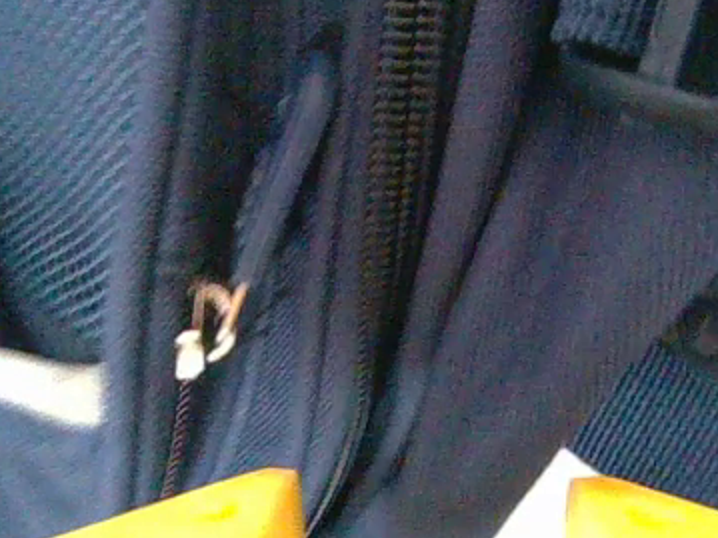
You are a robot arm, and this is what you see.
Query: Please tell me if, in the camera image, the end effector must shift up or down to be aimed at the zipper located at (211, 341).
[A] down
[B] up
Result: [B]
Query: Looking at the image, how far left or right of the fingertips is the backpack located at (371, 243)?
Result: 8 millimeters left.
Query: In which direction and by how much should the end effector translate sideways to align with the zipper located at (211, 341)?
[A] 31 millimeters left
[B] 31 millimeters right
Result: [A]
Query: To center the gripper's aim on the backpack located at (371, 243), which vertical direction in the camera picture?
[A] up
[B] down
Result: [A]
